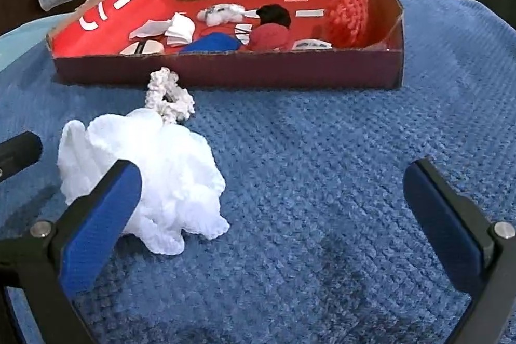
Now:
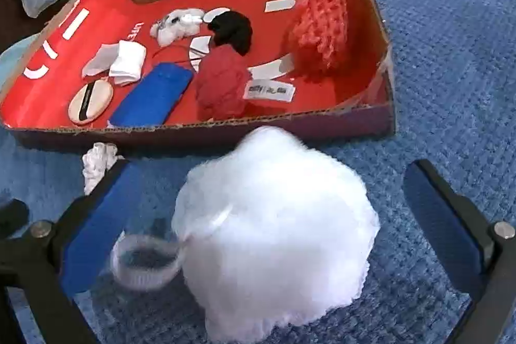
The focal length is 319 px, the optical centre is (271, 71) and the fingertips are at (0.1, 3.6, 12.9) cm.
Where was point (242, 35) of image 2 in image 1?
[284, 20]
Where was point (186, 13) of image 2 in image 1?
[231, 6]
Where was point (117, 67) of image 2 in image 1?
[173, 29]
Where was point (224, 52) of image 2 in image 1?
[273, 25]
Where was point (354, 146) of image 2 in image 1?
[371, 91]
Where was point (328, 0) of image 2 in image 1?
out of view
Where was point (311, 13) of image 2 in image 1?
[344, 4]
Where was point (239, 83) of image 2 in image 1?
[288, 41]
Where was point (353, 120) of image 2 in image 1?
[375, 63]
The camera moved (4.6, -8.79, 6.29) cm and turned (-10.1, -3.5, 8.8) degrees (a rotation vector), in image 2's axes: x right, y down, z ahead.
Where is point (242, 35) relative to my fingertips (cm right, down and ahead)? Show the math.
In image 1: (284, 20)
Lens distortion: small
Corrected for the turn = (284, 20) rotated by (10.1, 3.5, -8.8) degrees = (292, -43)
Disparity in y = -43 - 35 = -78 px
Pixels from centre = -43 - 71 = -114 px
Depth = (focal length * move down - pixels from centre * move ahead) / disparity = (319 * (-8.79) - (-114) * 6.29) / (-78) = (-2804.01 - (-717.06)) / (-78) = -2086.95 / (-78) = 26.8 cm
Right of the camera = (x - centre x) * depth / focal length = (242 - 271) * 26.8 / 319 = -2.4 cm
Down from the camera = (y - centre y) * depth / focal length = (35 - 71) * 26.8 / 319 = -3.0 cm
Offset = (right, down, depth) - fingertips = (-2.4, -3.0, 26.8) - (0.1, 3.6, 12.9) = (-2.5, -6.6, 13.9) cm
Between the fingers? no
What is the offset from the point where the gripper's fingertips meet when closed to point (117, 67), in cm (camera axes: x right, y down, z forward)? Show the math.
In image 1: (173, 29)
Lens distortion: large, but it mostly cancels out here
Corrected for the turn = (173, 29) rotated by (10.1, 3.5, -8.8) degrees = (181, -14)
Disparity in y = -14 - 67 = -81 px
Pixels from centre = -14 - 71 = -85 px
Depth = (focal length * move down - pixels from centre * move ahead) / disparity = (319 * (-8.79) - (-85) * 6.29) / (-81) = (-2804.01 - (-534.65)) / (-81) = -2269.36 / (-81) = 28.0 cm
Right of the camera: about -14.7 cm
Down from the camera: about -0.3 cm
Offset = (right, down, depth) - fingertips = (-14.7, -0.3, 28.0) - (0.1, 3.6, 12.9) = (-14.8, -3.9, 15.1) cm
Between the fingers? no
